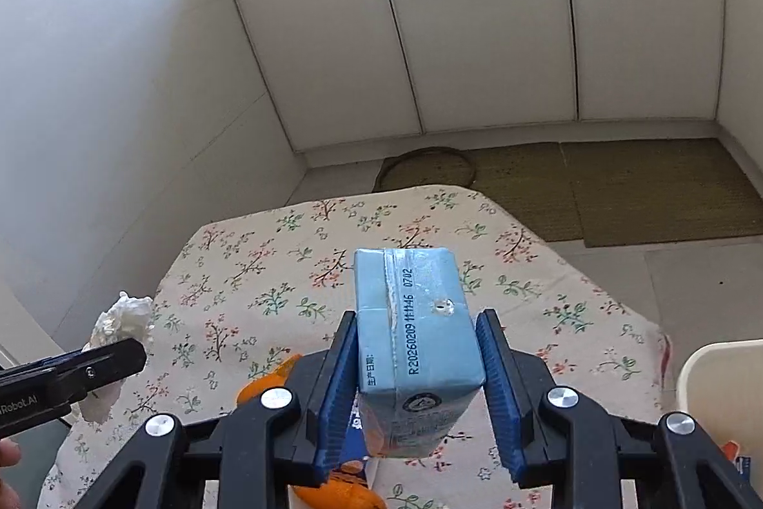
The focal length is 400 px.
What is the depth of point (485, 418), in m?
0.273
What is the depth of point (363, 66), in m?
0.922
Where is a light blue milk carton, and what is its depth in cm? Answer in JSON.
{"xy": [422, 371], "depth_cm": 9.5}
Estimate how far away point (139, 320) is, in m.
0.168
